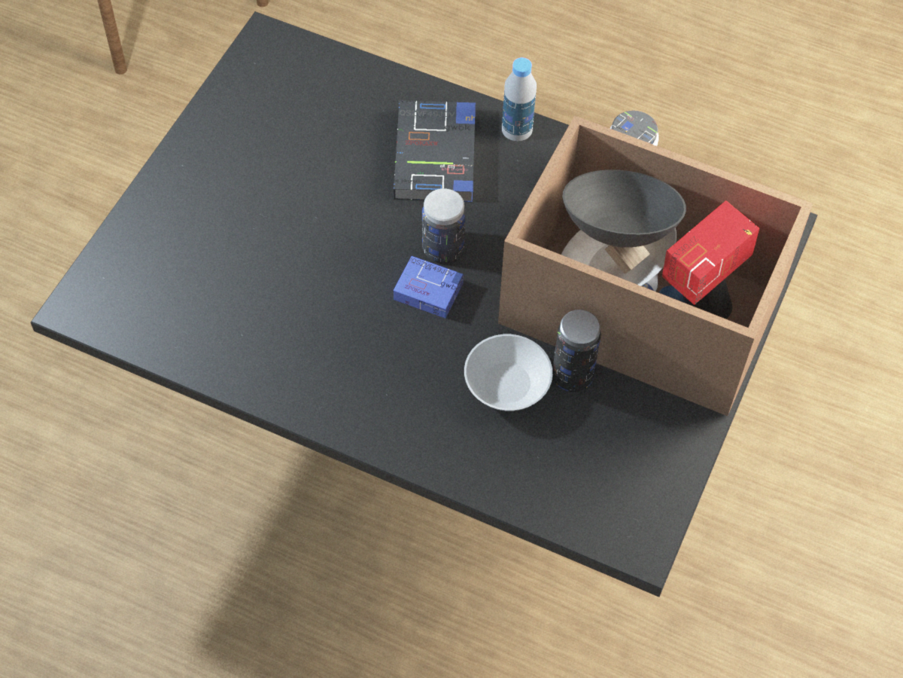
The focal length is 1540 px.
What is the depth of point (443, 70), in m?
3.577
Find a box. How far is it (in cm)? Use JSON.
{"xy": [709, 252], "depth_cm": 220.2}
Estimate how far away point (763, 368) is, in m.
3.165
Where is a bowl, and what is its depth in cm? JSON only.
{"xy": [508, 372], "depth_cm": 235.4}
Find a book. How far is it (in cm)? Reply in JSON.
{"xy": [434, 149], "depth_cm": 255.0}
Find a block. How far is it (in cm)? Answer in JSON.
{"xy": [627, 256], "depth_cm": 229.3}
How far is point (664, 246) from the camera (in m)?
2.310
